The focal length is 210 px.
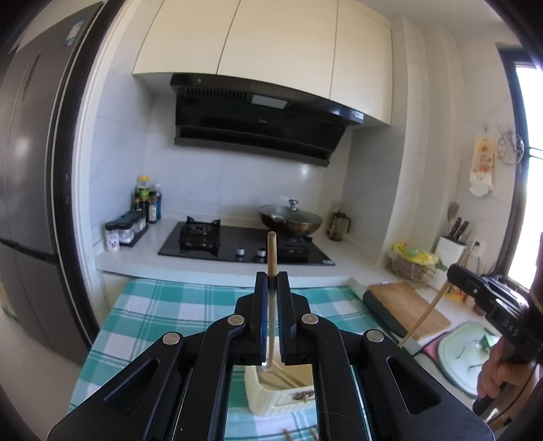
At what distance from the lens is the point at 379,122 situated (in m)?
0.898

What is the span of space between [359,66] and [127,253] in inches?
53.16

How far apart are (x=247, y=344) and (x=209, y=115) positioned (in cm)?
104.3

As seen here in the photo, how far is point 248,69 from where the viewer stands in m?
0.681

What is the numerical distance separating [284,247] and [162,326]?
649 millimetres

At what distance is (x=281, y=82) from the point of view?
0.725 metres

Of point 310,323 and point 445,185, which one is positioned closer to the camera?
point 310,323

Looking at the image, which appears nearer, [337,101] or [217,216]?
[337,101]

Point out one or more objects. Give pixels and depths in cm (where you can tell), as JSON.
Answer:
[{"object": "cream utensil holder", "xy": [272, 397], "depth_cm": 25.2}, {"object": "hob", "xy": [238, 244]}, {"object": "fridge", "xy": [27, 204]}, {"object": "teal-and-white checked cloth", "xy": [153, 305], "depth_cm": 53.0}, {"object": "knife block", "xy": [451, 248]}, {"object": "lidded wok", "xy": [290, 221], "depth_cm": 89.6}]

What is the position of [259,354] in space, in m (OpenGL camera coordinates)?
(-0.004, -0.047, -0.066)

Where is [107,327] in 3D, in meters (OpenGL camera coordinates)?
(-0.433, -0.275, -0.383)

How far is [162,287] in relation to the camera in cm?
62.0

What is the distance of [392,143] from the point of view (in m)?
0.882

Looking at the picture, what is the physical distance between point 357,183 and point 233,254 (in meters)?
0.847

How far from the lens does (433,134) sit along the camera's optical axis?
2.542 feet

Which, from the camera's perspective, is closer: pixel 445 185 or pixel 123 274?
pixel 123 274

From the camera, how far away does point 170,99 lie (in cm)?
95.8

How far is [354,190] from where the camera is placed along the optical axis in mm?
1215
